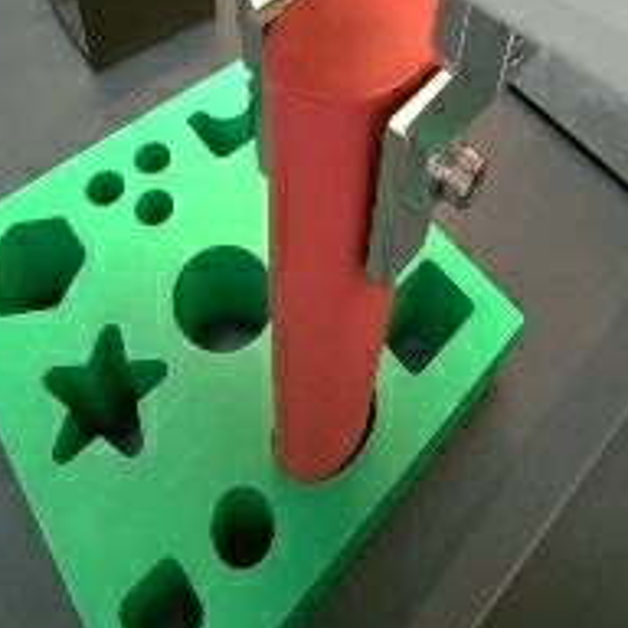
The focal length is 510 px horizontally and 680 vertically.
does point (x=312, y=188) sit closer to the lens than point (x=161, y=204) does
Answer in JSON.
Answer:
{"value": true}
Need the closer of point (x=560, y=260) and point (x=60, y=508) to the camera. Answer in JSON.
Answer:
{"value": "point (x=60, y=508)"}
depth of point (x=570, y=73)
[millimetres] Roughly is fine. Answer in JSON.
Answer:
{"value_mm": 449}
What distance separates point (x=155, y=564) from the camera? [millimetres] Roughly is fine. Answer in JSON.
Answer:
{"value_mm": 203}
